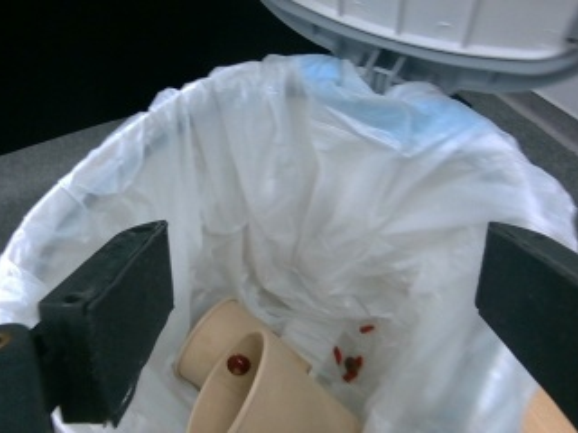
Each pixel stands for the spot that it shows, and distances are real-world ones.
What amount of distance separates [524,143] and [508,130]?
78mm

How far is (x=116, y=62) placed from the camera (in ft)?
4.815

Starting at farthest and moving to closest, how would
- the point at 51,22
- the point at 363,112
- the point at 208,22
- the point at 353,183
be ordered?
1. the point at 208,22
2. the point at 51,22
3. the point at 353,183
4. the point at 363,112

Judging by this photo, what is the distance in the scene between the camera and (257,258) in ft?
1.054

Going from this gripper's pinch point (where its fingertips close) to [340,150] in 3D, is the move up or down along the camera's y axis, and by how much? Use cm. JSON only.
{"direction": "up", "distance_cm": 4.4}

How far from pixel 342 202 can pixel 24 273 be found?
17.5 cm

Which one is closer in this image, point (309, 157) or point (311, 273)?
point (309, 157)

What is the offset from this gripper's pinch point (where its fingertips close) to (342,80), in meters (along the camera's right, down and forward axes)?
(0.019, -0.079, 0.095)

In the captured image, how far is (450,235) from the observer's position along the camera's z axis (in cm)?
20.3

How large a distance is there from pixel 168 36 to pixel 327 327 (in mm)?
1450

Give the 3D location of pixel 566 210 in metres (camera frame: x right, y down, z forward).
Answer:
(0.124, -0.003, 0.174)

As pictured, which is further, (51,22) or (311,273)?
(51,22)

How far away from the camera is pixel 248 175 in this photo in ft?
0.849

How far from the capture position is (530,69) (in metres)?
0.166

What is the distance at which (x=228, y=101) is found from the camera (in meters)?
0.227

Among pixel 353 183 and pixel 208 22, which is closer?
pixel 353 183

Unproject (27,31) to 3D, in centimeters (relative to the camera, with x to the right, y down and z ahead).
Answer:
(-86.4, -61.4, 129.2)

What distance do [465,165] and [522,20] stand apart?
2.49 inches

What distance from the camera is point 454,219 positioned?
0.643 feet

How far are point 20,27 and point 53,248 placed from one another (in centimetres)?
149.5

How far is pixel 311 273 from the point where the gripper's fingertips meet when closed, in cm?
21.3

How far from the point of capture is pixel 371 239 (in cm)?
25.7

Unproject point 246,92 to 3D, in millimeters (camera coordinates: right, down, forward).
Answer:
(-24, -72, 227)

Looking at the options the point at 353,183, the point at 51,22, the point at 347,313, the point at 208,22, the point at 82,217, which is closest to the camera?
the point at 82,217

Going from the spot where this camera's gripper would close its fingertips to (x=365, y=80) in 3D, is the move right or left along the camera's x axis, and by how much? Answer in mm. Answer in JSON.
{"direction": "right", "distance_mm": 32}

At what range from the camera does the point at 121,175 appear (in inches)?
7.63

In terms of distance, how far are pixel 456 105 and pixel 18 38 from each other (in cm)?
157.3
